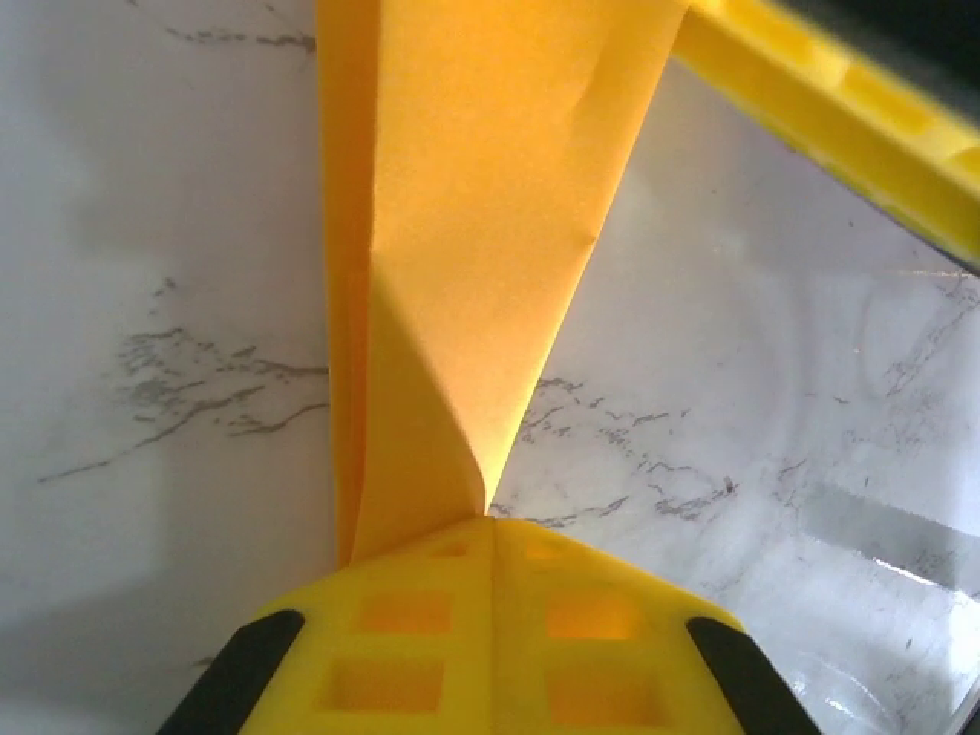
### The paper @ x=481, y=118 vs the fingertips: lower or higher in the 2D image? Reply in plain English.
In the 2D image, the paper @ x=481, y=118 appears higher than the fingertips.

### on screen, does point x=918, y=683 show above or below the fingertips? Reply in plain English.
In the image, point x=918, y=683 is below the fingertips.

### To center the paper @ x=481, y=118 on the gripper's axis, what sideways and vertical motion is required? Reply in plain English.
0.002 m left and 0.062 m up to line up with the paper @ x=481, y=118.

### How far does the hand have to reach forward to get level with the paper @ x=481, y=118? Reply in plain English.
Roughly 0.016 m ahead of the tips.

